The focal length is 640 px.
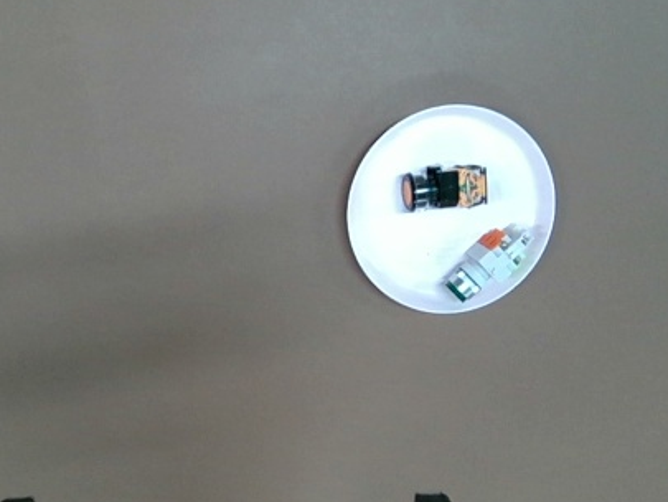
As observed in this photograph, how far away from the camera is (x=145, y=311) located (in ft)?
1.891

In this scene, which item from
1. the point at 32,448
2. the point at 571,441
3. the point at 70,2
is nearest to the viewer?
the point at 70,2

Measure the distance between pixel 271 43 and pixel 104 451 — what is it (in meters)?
0.413

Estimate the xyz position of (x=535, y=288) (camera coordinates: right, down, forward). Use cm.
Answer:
(18.7, 3.5, 61.9)

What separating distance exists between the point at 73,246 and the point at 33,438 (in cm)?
19.7

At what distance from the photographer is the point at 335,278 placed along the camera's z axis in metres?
0.593

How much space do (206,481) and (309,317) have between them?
19.7 cm

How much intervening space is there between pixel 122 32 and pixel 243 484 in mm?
438

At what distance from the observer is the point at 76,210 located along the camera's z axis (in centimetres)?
55.1

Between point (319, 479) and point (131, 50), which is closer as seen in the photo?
point (131, 50)

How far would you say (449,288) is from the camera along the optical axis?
1.943 feet

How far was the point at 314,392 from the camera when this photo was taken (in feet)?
2.011

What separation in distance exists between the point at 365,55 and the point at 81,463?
46.7 cm

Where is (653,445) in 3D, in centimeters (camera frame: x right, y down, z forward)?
(32.1, 19.6, 66.8)

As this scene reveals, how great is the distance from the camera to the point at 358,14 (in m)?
0.551

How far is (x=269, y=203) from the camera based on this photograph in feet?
1.879

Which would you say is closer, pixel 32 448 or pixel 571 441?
pixel 32 448

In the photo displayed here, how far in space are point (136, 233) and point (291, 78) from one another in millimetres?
193

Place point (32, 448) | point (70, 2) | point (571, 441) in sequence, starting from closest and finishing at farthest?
point (70, 2) → point (32, 448) → point (571, 441)

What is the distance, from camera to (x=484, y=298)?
1.949ft

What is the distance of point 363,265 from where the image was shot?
1.901ft

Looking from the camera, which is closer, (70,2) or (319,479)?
(70,2)

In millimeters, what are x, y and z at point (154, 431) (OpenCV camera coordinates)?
(-175, 176, 601)
